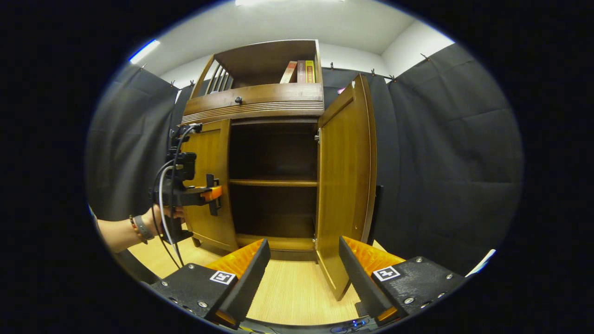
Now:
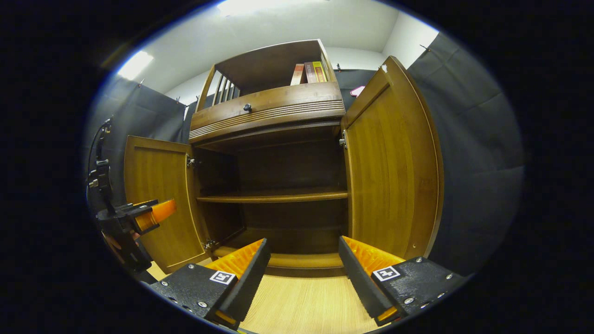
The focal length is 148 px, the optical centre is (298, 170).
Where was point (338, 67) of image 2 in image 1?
[331, 65]
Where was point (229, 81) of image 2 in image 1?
[224, 71]
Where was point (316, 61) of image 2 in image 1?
[309, 60]
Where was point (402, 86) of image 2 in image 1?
[360, 103]
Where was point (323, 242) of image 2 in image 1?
[296, 226]
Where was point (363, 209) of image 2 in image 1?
[326, 197]
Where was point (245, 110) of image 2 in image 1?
[236, 102]
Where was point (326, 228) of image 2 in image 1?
[300, 215]
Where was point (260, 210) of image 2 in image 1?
[240, 195]
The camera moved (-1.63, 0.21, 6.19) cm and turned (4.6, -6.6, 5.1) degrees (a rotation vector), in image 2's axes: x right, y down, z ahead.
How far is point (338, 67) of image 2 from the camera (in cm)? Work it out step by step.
Same point in image 1: (331, 65)
Lens distortion: too large to triangulate
Depth ≈ 85.5 cm
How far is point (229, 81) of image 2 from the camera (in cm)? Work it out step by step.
Same point in image 1: (224, 71)
Lens distortion: too large to triangulate
Depth ≈ 70.7 cm
